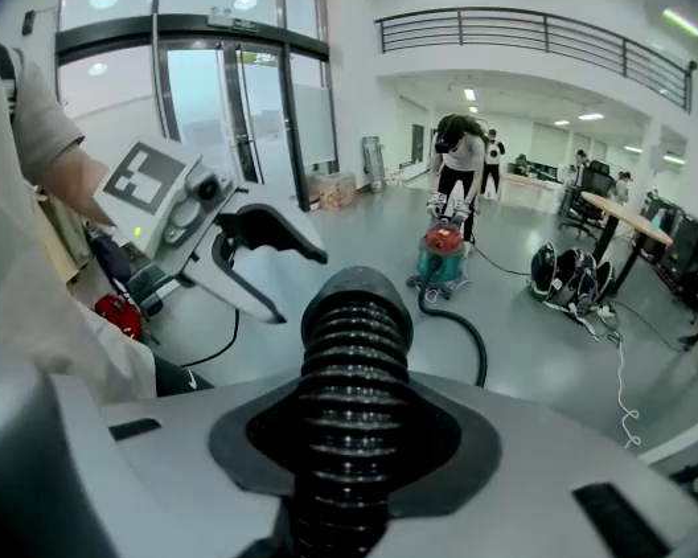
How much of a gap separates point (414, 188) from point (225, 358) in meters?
4.619

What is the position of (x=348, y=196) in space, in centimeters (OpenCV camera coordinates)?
(-1.8, -144.7, 333.2)

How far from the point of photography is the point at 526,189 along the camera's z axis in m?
3.105

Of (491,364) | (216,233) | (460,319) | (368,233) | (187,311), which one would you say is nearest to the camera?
(216,233)

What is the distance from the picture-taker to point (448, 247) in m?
1.200

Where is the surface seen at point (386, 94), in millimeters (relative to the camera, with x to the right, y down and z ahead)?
(847, -4283, 3562)

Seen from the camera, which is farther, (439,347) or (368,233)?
(368,233)

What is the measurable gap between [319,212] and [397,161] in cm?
335.9

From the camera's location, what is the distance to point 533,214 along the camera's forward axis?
2710 millimetres

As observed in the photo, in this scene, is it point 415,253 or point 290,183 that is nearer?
point 415,253

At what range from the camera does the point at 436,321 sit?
122.3cm

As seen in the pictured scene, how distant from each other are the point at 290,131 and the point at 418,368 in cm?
328.9

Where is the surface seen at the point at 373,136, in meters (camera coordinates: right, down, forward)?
(0.493, -2.952, 3.585)

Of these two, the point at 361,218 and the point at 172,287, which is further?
the point at 361,218

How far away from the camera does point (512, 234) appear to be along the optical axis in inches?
83.32

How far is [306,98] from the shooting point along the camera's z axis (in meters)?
2.462

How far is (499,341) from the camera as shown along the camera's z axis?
1029 mm

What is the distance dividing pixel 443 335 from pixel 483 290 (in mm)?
601

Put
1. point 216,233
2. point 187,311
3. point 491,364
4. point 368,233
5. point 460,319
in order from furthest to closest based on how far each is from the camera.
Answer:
point 368,233 → point 187,311 → point 460,319 → point 491,364 → point 216,233

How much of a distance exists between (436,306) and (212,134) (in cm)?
285.2

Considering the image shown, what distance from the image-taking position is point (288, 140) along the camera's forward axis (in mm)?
2548

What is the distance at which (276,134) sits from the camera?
2.347m

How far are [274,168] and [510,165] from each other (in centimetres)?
812.2
